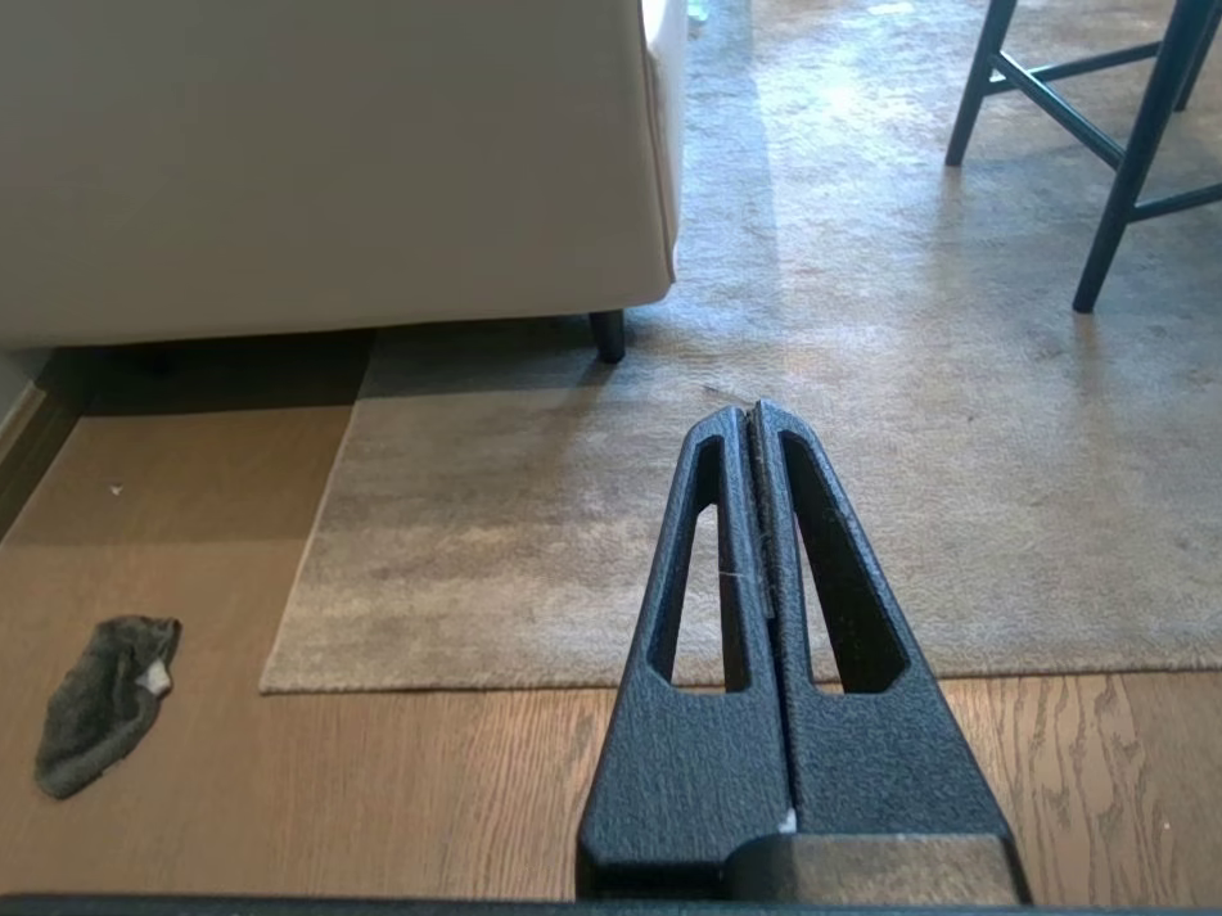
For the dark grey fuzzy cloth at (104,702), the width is 9.8 cm.
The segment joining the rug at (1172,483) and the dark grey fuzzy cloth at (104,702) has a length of 114.6 cm.
